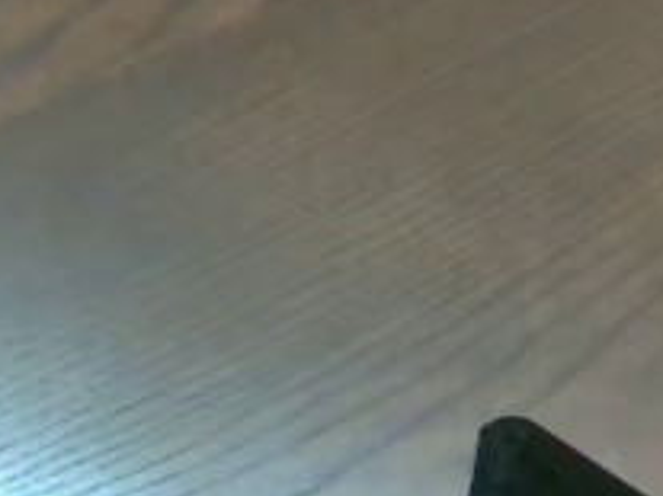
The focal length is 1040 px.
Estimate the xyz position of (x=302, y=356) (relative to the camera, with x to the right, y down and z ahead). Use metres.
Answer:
(-0.012, 0.038, 0.379)

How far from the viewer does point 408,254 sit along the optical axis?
38.0 cm

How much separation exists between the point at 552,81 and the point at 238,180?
4.48 inches

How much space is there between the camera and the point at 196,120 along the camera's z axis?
35.9 centimetres

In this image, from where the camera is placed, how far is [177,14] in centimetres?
35.2

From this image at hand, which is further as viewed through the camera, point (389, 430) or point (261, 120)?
point (389, 430)

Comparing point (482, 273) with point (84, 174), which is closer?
point (84, 174)

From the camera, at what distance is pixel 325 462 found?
15.24 inches

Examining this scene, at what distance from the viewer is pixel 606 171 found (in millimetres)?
388

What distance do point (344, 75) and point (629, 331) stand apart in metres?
0.135

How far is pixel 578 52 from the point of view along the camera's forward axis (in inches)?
14.94

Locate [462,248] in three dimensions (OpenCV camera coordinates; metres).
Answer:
(0.043, -0.001, 0.383)

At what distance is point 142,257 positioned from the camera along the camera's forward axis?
1.192 ft

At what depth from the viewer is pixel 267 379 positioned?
37.8 cm

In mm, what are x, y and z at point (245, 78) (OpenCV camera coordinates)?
(-30, -59, 359)

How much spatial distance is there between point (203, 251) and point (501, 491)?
0.277 metres

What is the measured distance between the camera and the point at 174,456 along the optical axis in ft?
1.236

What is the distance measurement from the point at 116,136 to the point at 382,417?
0.137 metres

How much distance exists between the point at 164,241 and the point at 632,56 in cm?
17.4

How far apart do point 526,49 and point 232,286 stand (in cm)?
13.1
